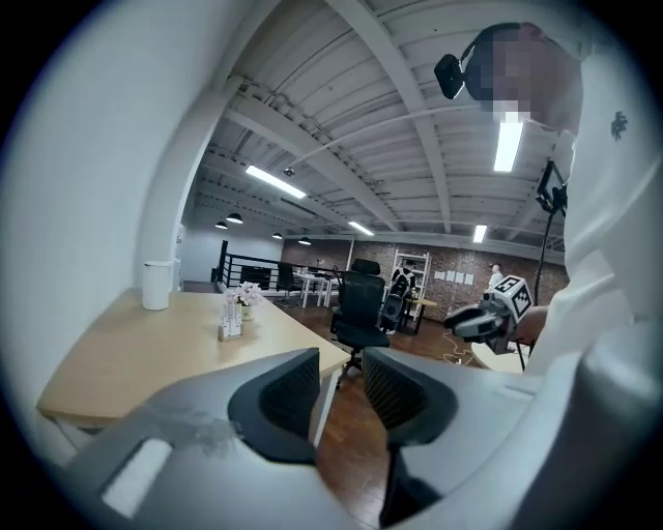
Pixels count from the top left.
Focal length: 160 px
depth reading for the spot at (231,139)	1.99 m
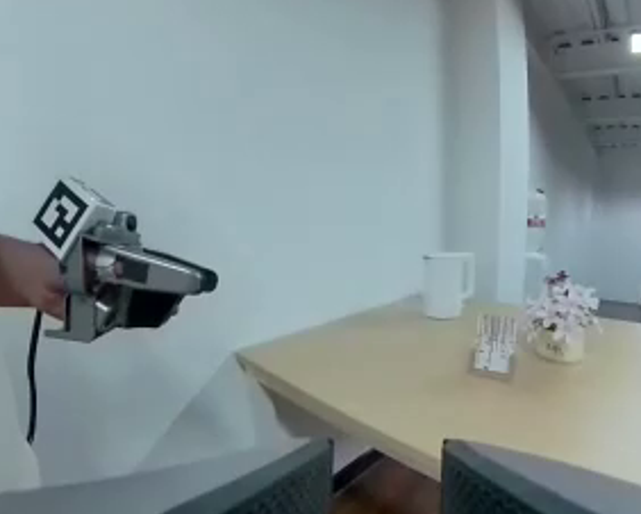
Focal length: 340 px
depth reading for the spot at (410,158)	1.42 m
